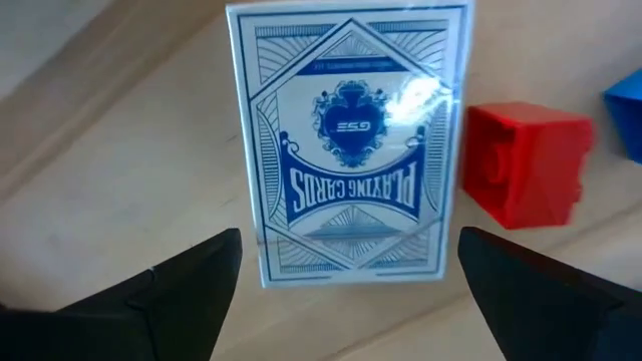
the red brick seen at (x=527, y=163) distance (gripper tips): 6 centimeters
